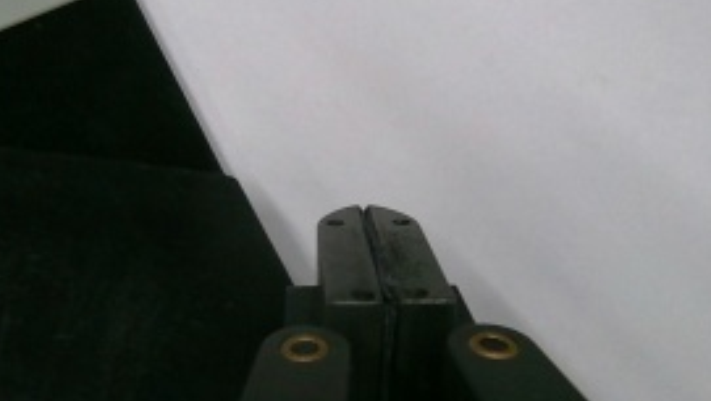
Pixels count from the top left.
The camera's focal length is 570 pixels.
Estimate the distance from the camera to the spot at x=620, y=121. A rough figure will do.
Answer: 0.16 metres
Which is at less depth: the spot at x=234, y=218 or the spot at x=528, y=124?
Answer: The spot at x=234, y=218
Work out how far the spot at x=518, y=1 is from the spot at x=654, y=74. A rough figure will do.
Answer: 0.04 metres
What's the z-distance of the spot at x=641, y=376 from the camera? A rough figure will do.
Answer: 0.13 metres
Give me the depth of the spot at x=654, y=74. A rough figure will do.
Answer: 0.17 metres
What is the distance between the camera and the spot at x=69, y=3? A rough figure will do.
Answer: 0.17 metres
